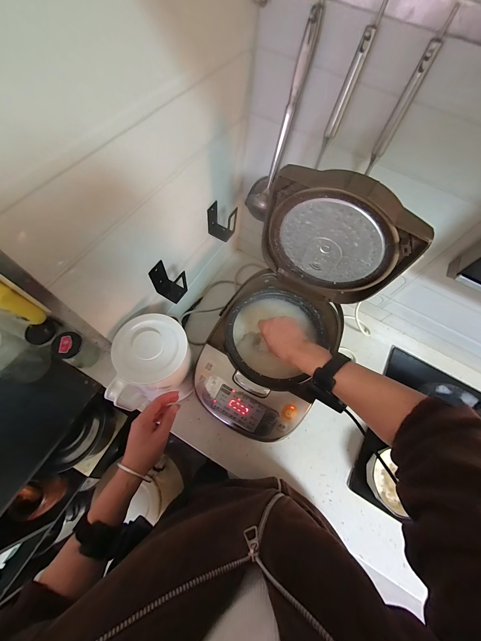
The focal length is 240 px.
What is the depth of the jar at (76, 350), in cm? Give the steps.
Edge pixels: (53, 339), (97, 360)
Real size ≈ 12.1 cm
Size in the image = √((97 − 53)² + (360 − 339)²) = 49 px
Distance from the camera = focal length × real size / size in the image = 240 × 12.1 / 49 = 59.3 cm
